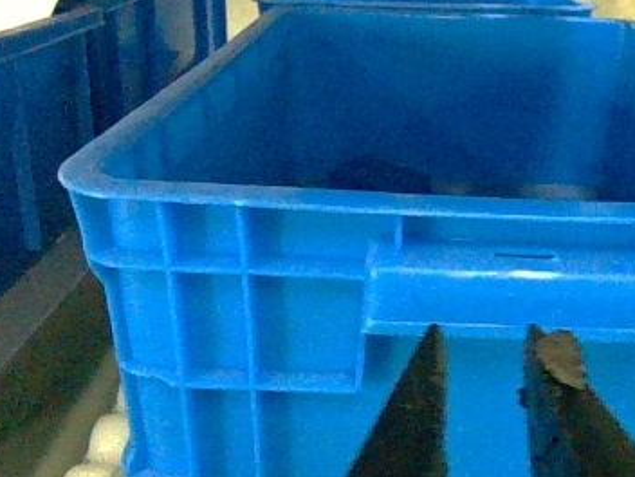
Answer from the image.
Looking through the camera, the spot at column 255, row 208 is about 24.3 centimeters away.
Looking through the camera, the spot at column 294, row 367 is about 27.4 centimeters away.
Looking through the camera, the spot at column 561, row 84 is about 60.9 centimeters away.
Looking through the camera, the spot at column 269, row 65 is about 55.6 centimeters away.
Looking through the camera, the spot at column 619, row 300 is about 22.4 centimeters away.
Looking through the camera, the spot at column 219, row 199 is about 23.8 centimeters away.
